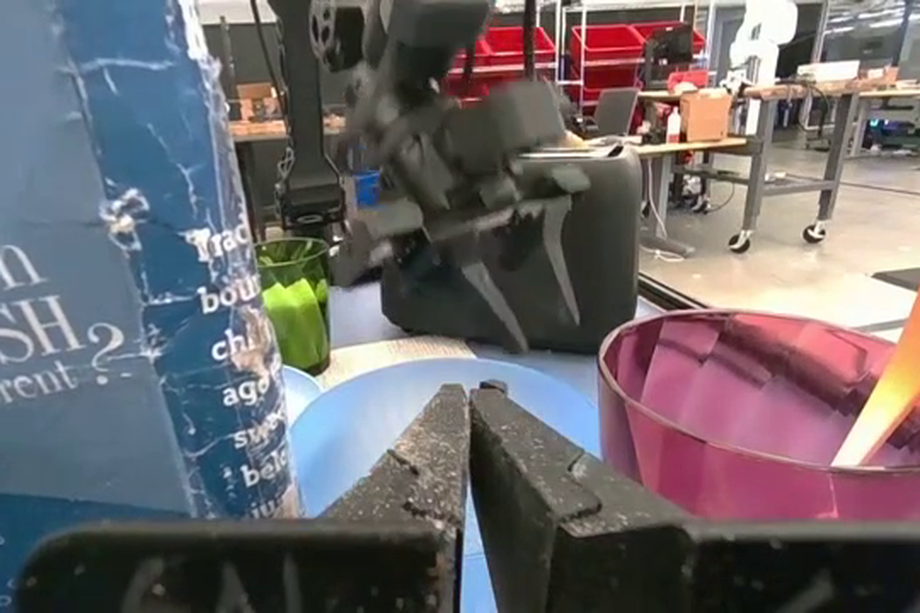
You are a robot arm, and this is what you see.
### How far to go forward till I'm level with the light-blue plate at (356,419) (centimetres)?
roughly 21.2 cm

### What's the planar correction from the current tool axis to the light-blue plate at (356,419) (centimetres)?
left: 4.5 cm / down: 13.7 cm

